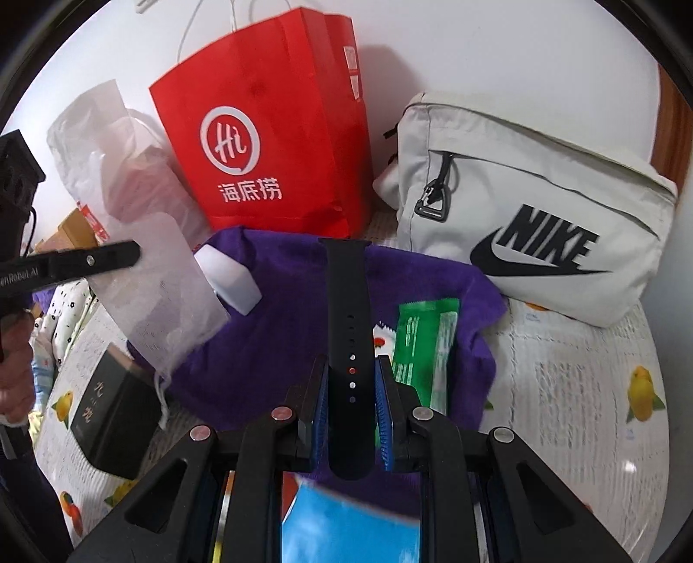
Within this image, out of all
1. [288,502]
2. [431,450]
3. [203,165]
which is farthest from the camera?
[203,165]

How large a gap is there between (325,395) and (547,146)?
247 mm

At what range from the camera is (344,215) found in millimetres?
274

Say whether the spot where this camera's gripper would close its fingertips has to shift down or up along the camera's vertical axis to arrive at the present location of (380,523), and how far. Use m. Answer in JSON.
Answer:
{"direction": "down", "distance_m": 0.078}

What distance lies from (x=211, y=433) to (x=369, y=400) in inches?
2.61

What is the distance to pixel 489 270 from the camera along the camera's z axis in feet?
0.720

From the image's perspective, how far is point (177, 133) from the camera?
230 millimetres

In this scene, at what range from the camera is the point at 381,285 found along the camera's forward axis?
0.863 ft

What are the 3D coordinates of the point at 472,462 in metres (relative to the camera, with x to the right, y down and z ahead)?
(0.036, 0.050, 0.062)

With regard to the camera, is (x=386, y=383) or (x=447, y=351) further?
(x=447, y=351)

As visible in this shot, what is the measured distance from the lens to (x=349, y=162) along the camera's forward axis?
25.5cm

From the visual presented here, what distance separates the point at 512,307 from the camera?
0.763 feet

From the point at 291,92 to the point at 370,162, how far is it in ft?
0.510

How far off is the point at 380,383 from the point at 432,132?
0.220 meters

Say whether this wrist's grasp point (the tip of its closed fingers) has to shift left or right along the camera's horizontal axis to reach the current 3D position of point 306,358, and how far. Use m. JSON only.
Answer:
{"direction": "left", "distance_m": 0.042}

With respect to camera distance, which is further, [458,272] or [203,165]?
[203,165]

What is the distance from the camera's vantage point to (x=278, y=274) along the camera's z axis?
0.302 meters

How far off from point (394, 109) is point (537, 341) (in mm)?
316

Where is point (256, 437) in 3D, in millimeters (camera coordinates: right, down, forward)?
(-28, 41, 66)

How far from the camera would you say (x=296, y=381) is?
0.698ft

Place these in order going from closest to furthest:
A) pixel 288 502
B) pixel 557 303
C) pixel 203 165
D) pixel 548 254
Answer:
pixel 288 502 < pixel 548 254 < pixel 557 303 < pixel 203 165

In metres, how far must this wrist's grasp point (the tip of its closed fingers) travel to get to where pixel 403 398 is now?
0.043

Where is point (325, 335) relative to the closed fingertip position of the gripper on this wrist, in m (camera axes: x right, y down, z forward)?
(-0.025, 0.001, 0.110)

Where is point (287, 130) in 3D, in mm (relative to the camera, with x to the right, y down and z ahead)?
(-60, -151, 207)

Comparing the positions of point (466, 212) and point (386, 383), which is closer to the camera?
point (386, 383)

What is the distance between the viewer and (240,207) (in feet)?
0.987

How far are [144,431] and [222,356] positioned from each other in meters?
0.122
